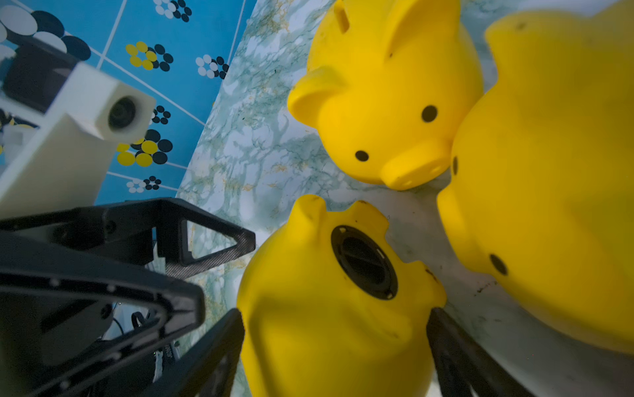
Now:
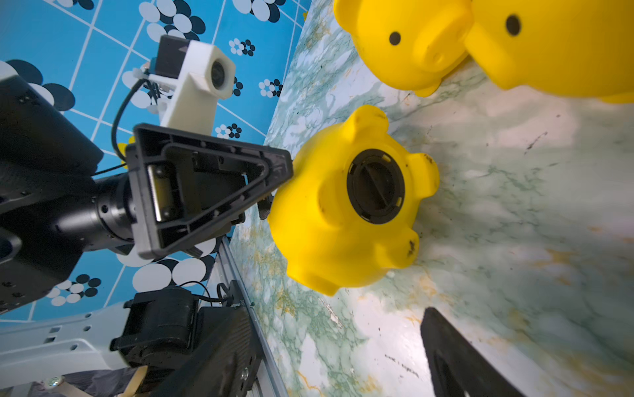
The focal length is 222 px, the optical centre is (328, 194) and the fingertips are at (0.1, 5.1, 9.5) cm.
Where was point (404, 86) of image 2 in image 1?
[365, 180]
